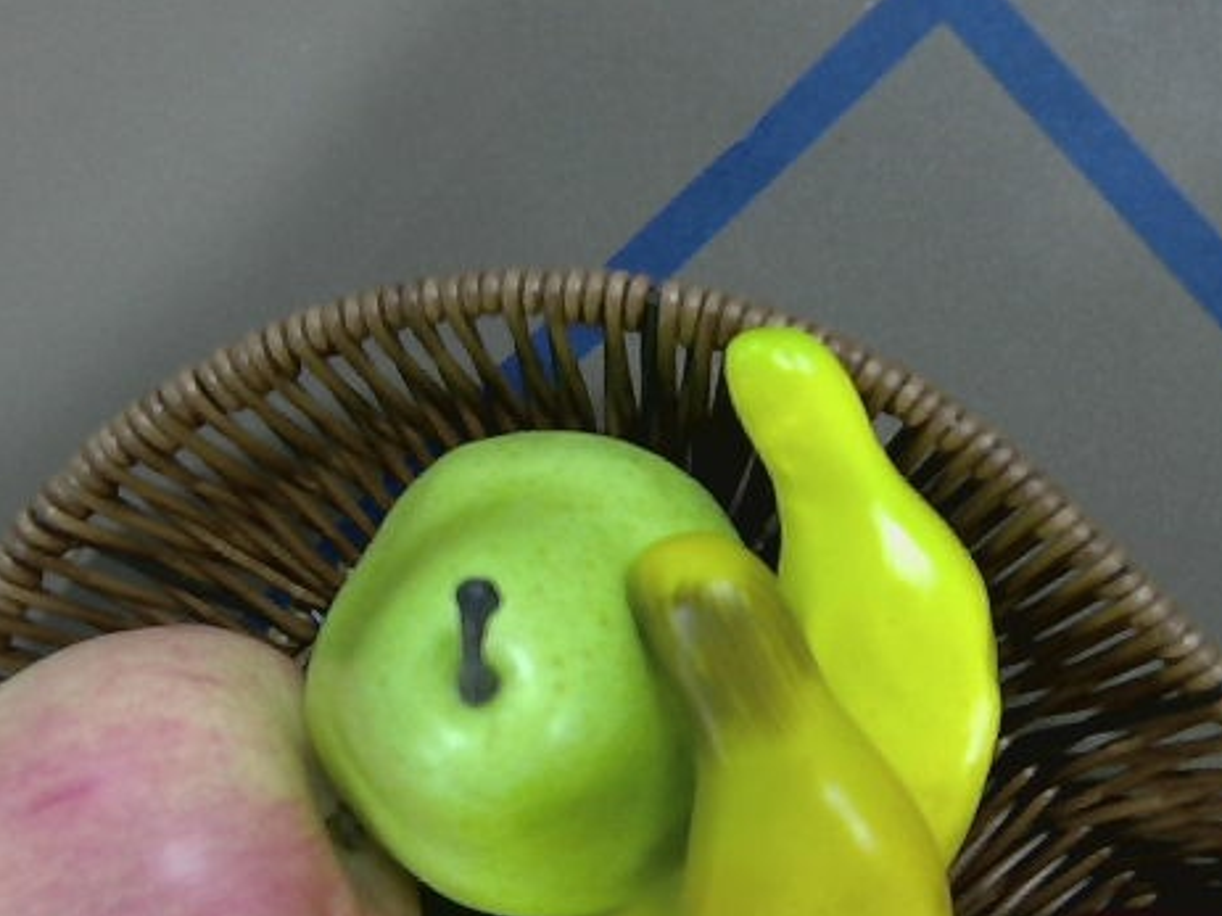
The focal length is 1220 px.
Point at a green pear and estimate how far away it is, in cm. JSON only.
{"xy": [492, 716], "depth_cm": 14.4}
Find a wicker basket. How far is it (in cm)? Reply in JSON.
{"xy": [223, 505], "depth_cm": 21.3}
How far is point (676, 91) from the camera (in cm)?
22.0
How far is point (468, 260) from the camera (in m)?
0.228
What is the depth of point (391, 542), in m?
0.179
